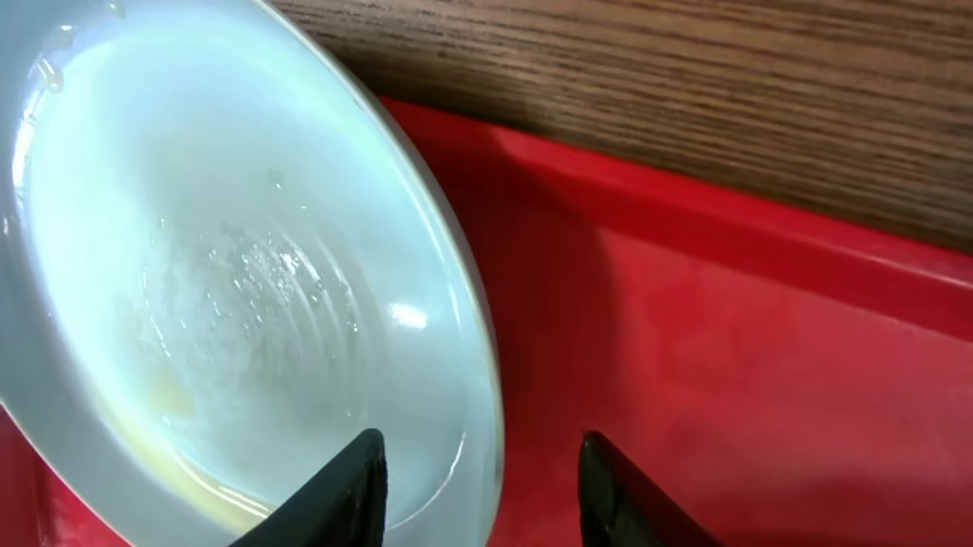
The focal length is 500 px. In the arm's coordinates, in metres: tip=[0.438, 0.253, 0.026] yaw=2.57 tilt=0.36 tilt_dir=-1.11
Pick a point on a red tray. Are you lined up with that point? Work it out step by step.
Red tray: pixel (732, 328)
Going straight down, the gripper lands at: (521, 380)
Offset right in the image ≈ 0.046 m
Offset up in the image ≈ 0.020 m
Image right, in the arm's axes = (cos(yaw), sin(yaw)) = (cos(2.57), sin(2.57)) = (-0.841, 0.541)
Image up, in the arm's axes = (-sin(yaw), cos(yaw)) = (-0.541, -0.841)
Move = offset right × image right + offset up × image up = 0.046 × (-0.841, 0.541) + 0.020 × (-0.541, -0.841) = (-0.050, 0.008) m
New position = tip + move = (0.438, 0.253) + (-0.050, 0.008) = (0.388, 0.261) m
Length of the move = √((-0.050)² + 0.008²) = 0.051 m
Lined up (within 0.02 m)? 0.051 ≥ 0.02, so no
